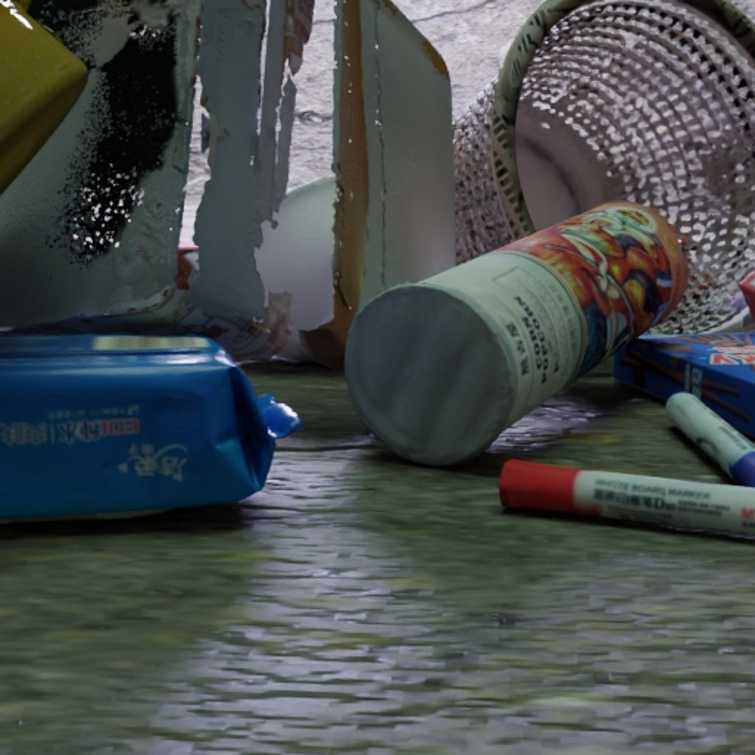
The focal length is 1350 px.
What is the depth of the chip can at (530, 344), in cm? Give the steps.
Edges: (353, 403), (686, 271)
Actual span across the line of sight ≈ 15.9 cm
Apparent span = √((686 − 353)² + (403 − 271)²) = 358 px
Depth = focal length × actual span / apparent span = 1350 × 15.9 / 358 = 60.0 cm
